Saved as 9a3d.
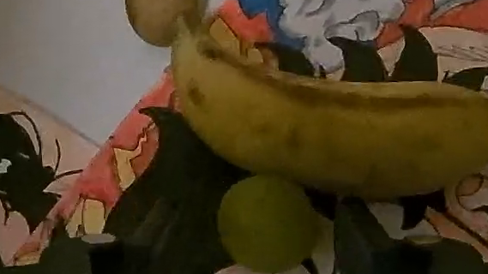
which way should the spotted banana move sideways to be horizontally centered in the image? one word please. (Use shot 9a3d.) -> Left
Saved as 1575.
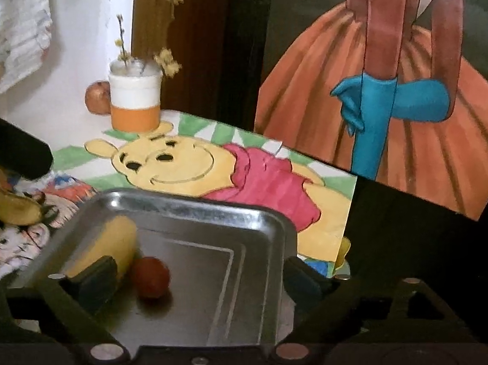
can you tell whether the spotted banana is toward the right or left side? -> Left
